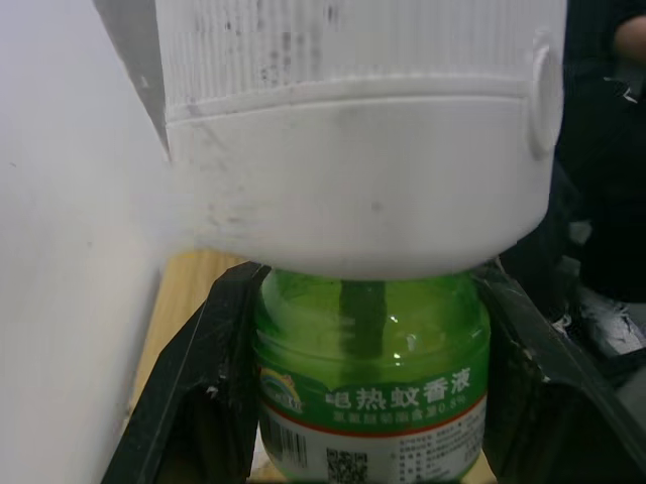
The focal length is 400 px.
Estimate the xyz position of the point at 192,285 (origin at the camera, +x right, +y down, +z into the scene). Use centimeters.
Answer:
(-14.2, 5.3, 44.4)

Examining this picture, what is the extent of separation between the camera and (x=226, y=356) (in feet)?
0.198

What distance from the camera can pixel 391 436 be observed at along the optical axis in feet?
0.187

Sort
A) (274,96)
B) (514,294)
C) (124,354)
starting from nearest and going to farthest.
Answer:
(274,96) < (514,294) < (124,354)

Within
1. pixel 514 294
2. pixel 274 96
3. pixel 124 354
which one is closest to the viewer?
pixel 274 96

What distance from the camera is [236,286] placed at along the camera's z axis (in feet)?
0.241

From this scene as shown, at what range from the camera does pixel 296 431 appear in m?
0.061

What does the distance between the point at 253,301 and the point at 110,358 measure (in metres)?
0.328

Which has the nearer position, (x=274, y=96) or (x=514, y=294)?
(x=274, y=96)

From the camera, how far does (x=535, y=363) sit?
0.057m

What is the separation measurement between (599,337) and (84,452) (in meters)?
1.036

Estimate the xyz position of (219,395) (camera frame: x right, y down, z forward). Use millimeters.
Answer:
(-14, 22, 57)

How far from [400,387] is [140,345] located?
0.395 m

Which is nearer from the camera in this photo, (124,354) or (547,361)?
(547,361)

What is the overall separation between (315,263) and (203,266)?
44.2 centimetres

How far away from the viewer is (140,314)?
412mm

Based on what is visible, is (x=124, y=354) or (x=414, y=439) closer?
(x=414, y=439)

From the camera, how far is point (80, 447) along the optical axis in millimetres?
274

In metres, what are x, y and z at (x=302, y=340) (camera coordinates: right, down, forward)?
(-0.003, 0.015, 0.060)

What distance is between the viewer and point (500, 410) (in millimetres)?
65

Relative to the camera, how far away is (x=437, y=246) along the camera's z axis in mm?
51
